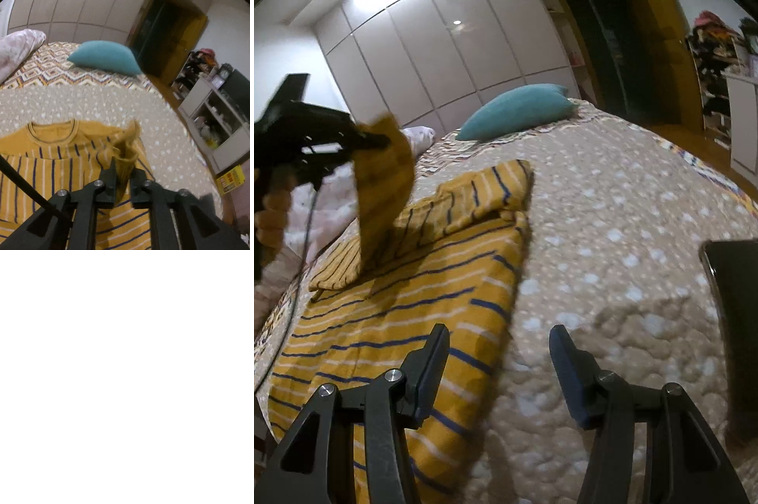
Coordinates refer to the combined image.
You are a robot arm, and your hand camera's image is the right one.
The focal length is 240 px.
Input: Out of pixel (404, 124) and the dotted bedspread at (619, 214), which one is the farther away?
A) the dotted bedspread at (619, 214) B) pixel (404, 124)
Output: B
Input: Range to the sleeve at (382, 202)?
A) 0.1 feet B) 0.5 feet C) 0.9 feet D) 0.2 feet
Output: C
Input: Tell me the distance between the camera and pixel (382, 92).
A) 12.0 feet B) 25.2 feet C) 5.7 feet
Output: C
Input: Find the difference in distance from the camera, pixel (609, 101) versus pixel (387, 427).
A) 2.5 feet B) 7.6 feet C) 4.4 feet D) 13.4 feet
Output: B
Input: Estimate the true distance between the dotted bedspread at (619, 214) and the sleeve at (382, 202).
A) 0.3 feet B) 0.5 feet C) 0.9 feet
Output: C
Input: Work out how far pixel (528, 378) is from the camera's viewpoint.
A) 0.3 feet B) 0.7 feet C) 0.5 feet
Output: C
